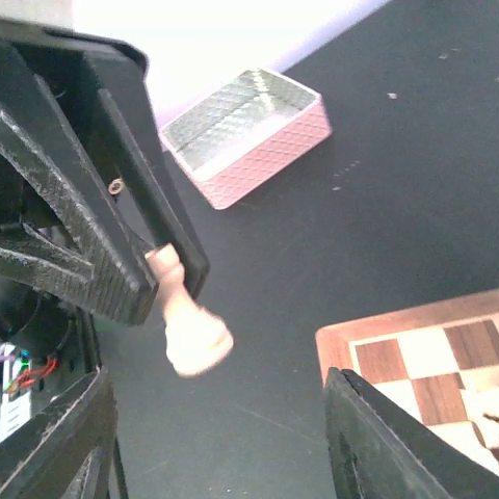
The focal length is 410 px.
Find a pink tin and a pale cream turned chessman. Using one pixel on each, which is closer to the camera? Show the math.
Pink tin: pixel (245, 132), depth ≈ 58.2 cm
Pale cream turned chessman: pixel (199, 338), depth ≈ 9.9 cm
Depths: 9.9 < 58.2
Closer: pale cream turned chessman
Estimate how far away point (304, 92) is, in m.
0.49
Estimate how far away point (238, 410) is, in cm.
33.2
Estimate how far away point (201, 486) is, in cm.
30.8
